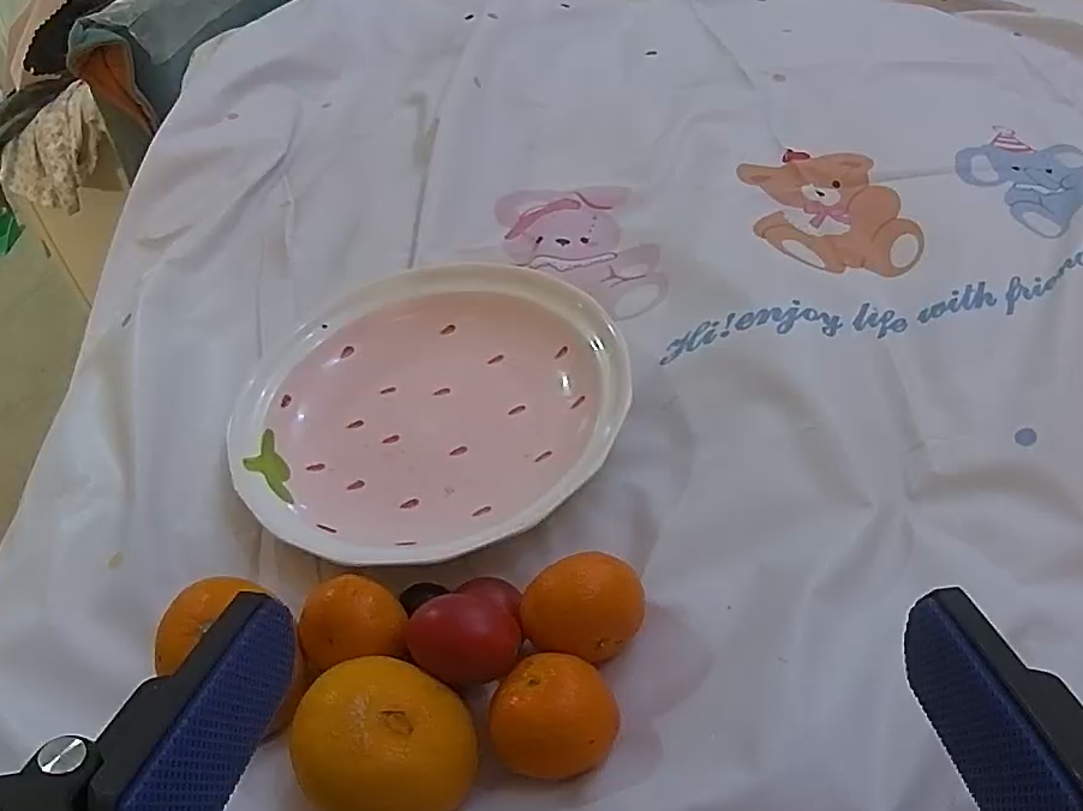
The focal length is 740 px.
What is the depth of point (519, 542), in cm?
30.3
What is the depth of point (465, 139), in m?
0.536
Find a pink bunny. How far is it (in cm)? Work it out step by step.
Location: (568, 235)
Edge pixels: (508, 258), (658, 250)
Span in pixels = √((658 − 508)² + (258 − 250)²) = 150 px
True span ≈ 9.2 cm
Depth = focal length × true span ÷ span in pixels = 740 × 9.2 ÷ 150 = 45.4 cm
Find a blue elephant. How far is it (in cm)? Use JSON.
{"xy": [1054, 181], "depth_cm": 42.2}
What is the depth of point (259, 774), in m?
0.223
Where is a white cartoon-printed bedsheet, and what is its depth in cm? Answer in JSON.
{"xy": [988, 289], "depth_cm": 36.5}
